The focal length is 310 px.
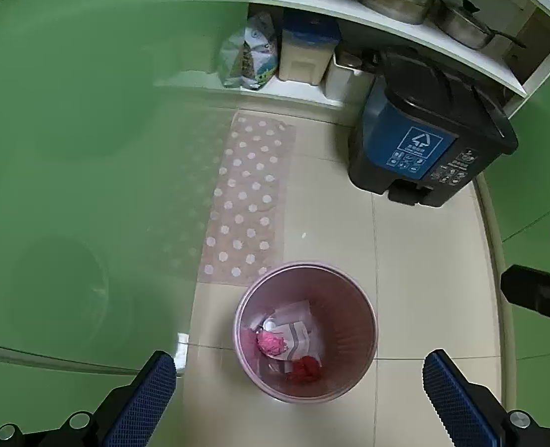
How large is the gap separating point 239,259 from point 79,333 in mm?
596

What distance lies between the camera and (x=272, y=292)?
0.508 meters

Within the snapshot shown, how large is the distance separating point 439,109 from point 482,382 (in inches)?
30.39

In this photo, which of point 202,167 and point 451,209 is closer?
point 202,167

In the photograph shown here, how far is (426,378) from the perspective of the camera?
9.3 cm

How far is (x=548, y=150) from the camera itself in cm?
63.1

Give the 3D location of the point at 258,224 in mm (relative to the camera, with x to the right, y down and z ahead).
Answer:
(-43, 4, 813)

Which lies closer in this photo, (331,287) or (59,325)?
(59,325)

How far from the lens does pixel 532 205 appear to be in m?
0.698

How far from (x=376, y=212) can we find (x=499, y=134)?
435mm

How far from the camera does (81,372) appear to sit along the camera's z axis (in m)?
0.163

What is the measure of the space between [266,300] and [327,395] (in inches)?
7.78

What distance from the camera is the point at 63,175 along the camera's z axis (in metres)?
0.140

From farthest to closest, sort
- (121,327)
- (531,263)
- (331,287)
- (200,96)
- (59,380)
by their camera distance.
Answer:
(531,263) > (331,287) > (200,96) > (121,327) > (59,380)

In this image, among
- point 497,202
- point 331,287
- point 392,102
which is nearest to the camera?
point 331,287

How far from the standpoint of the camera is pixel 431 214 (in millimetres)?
912

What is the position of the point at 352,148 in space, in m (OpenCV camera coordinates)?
(0.239, -0.241, 0.929)

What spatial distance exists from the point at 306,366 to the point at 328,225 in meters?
0.412

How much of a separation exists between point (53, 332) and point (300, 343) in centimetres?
50.5

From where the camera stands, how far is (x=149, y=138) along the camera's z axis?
27.4cm

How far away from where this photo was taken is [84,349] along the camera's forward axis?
0.561 ft

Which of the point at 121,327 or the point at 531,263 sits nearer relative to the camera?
the point at 121,327

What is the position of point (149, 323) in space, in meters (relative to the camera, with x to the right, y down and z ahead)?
(-0.155, 0.116, 0.335)
